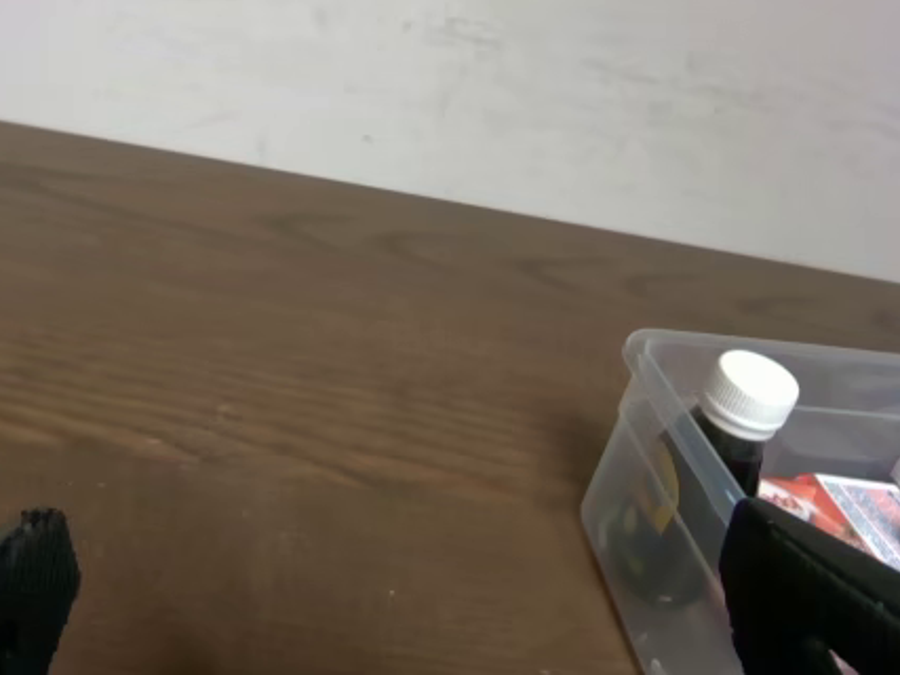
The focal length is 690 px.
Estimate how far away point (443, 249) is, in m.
0.549
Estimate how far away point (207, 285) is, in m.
0.439
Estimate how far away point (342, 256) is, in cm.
50.6
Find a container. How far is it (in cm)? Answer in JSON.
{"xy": [886, 401], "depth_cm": 33.9}
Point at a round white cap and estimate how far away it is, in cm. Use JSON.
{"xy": [749, 393], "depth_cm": 24.9}
